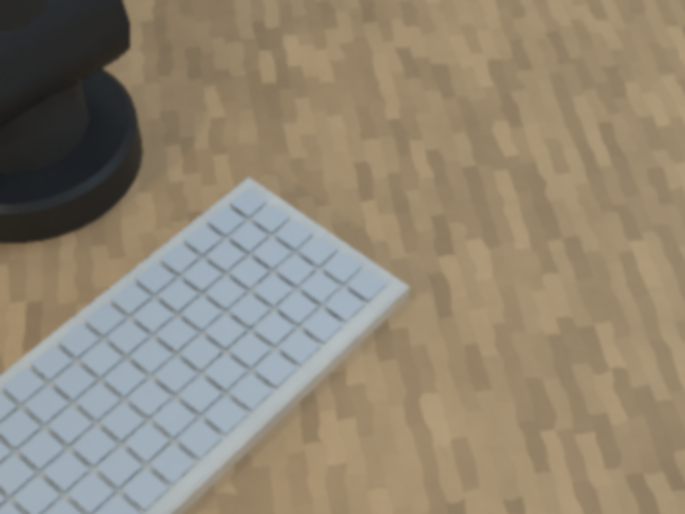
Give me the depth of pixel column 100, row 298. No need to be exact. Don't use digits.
Seventy centimetres

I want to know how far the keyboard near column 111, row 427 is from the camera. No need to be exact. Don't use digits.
Sixty-four centimetres

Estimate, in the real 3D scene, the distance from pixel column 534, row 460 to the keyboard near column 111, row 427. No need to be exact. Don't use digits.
Twenty-two centimetres

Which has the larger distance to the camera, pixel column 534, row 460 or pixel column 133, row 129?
Pixel column 133, row 129

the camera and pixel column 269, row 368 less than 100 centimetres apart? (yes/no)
Yes

